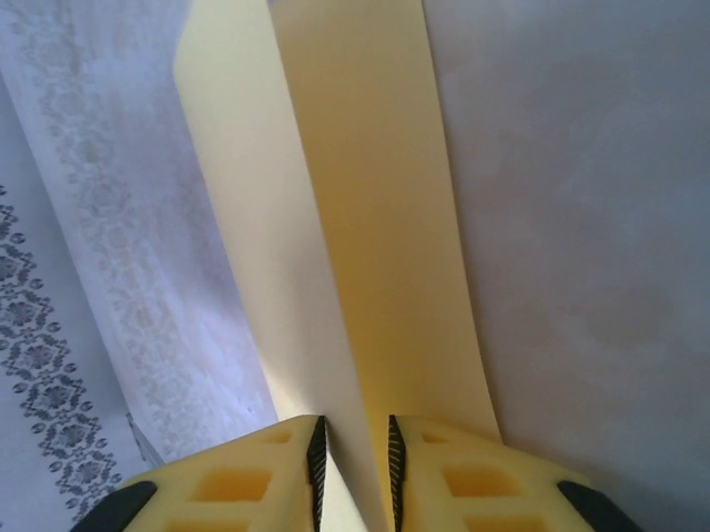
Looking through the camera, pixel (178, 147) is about 6.2in away.
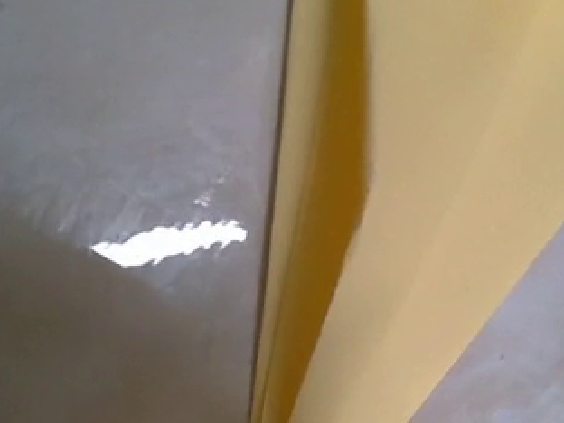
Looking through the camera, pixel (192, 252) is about 2.6in away.
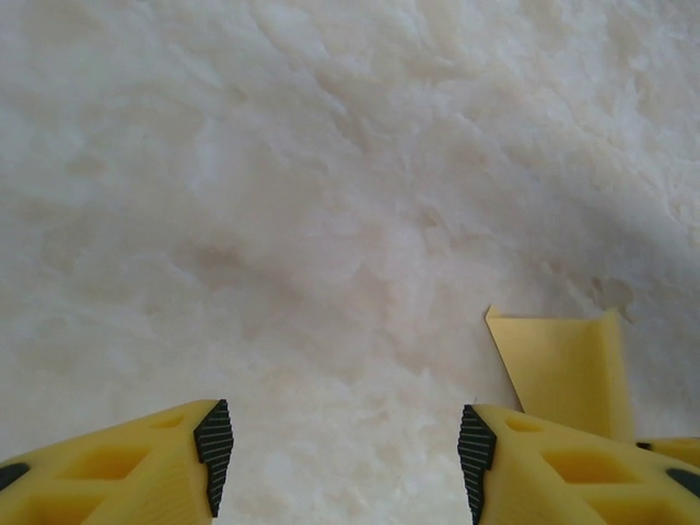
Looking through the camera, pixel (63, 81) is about 7.4in away.
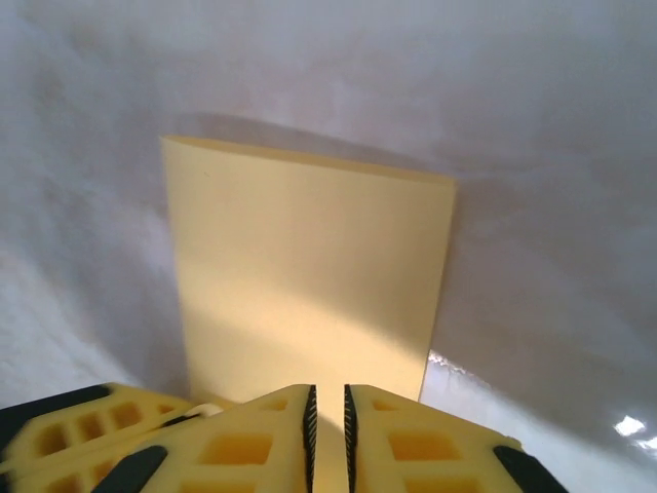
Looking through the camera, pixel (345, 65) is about 3.8in away.
